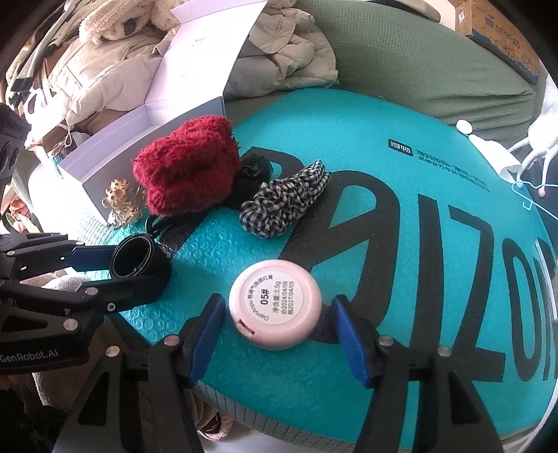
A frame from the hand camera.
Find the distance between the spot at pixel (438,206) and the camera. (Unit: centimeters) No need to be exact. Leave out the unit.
18
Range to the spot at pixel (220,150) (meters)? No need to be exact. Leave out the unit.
0.12
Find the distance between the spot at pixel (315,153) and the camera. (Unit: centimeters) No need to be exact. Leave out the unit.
23
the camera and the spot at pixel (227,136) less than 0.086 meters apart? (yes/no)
No.
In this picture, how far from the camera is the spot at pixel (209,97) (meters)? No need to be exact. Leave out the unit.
0.26
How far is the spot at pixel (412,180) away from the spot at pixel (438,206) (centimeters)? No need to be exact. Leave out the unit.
4
